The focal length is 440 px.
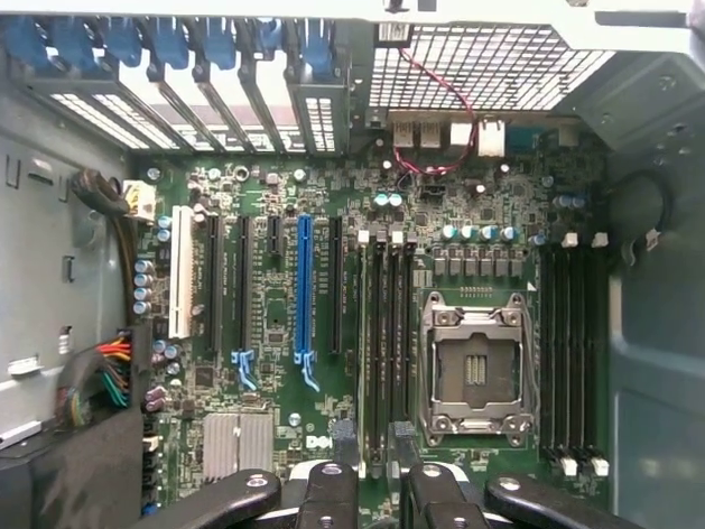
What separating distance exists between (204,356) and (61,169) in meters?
0.142

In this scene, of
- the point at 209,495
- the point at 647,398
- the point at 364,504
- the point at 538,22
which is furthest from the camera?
the point at 364,504

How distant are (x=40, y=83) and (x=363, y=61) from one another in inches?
5.85

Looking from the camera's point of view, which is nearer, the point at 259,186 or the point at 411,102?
the point at 411,102

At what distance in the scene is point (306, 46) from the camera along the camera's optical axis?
0.607ft

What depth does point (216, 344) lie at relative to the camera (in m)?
0.290

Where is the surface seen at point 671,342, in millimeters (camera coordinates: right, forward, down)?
(181, 247, 44)

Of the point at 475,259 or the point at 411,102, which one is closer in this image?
the point at 411,102

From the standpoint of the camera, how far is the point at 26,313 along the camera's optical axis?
209 mm

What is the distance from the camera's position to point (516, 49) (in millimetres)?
203

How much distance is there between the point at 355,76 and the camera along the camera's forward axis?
0.230 meters

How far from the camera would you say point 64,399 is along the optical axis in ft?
0.740

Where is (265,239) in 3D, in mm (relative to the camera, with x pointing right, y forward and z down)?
(-60, 303, -17)

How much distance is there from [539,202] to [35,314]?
30.9cm

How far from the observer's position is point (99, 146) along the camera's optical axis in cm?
26.8

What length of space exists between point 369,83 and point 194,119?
98mm

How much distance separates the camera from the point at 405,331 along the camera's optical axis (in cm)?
29.8

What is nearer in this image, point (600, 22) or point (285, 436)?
point (600, 22)

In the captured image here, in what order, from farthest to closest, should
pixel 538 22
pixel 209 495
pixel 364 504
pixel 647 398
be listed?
pixel 364 504 > pixel 647 398 > pixel 538 22 > pixel 209 495

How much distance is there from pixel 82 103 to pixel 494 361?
0.285 m

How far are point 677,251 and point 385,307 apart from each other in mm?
173

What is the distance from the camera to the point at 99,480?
0.223 meters

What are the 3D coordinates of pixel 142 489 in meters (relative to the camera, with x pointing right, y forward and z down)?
(-0.137, 0.284, 0.147)
